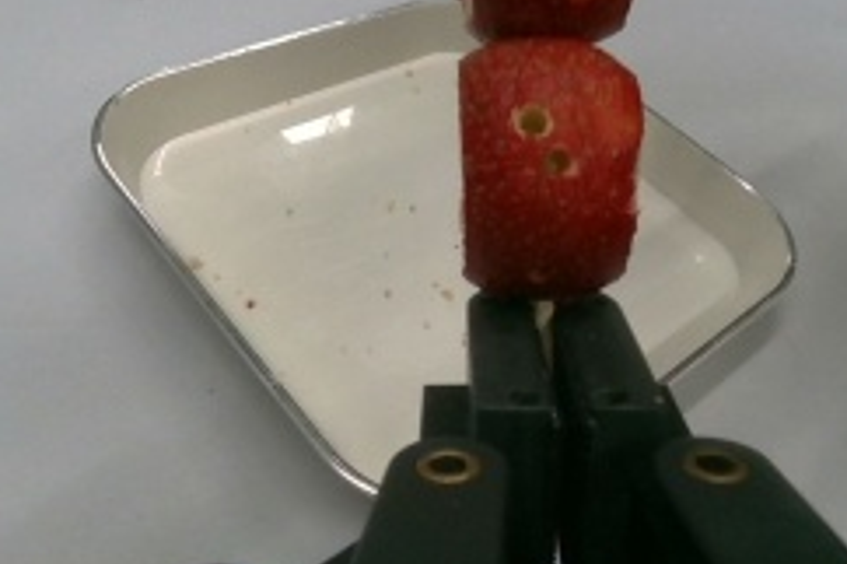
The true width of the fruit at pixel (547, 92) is 2.0cm.
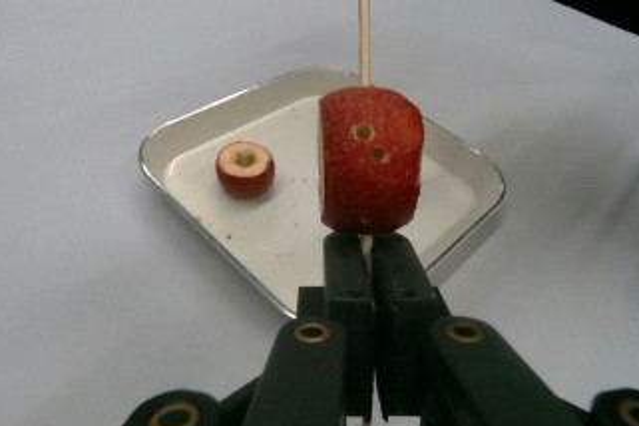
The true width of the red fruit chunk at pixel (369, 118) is 2.0cm.
